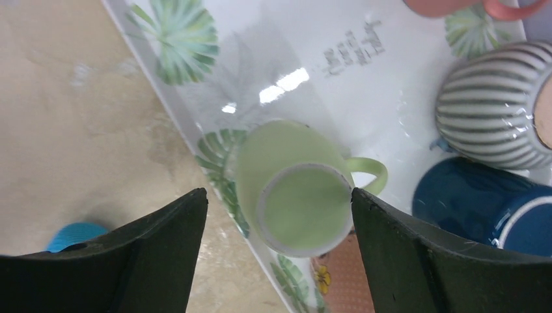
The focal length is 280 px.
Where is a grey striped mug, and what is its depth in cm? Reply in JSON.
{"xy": [493, 112], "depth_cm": 20.4}
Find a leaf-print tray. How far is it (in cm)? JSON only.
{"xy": [338, 65], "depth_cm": 24.1}
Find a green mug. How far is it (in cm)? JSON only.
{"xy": [293, 178], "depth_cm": 15.0}
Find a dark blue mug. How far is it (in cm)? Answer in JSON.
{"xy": [476, 200], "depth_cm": 22.1}
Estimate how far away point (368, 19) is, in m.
0.238
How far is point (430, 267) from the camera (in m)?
0.074
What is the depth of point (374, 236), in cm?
11.6
